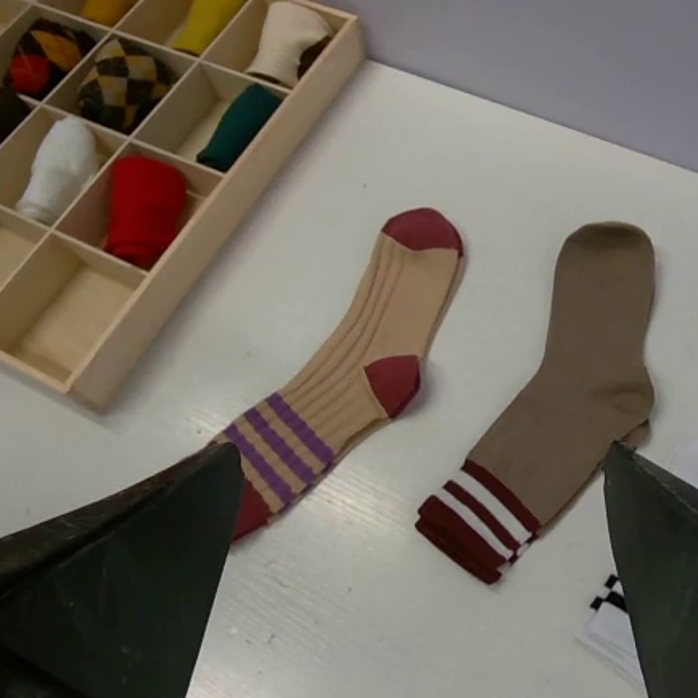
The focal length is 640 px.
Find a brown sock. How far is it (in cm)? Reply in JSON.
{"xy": [587, 398], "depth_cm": 48.8}
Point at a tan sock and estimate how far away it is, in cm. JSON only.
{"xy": [359, 381], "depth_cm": 50.3}
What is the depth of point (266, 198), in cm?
59.5
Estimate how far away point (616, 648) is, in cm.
41.7
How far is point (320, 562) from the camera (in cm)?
46.0
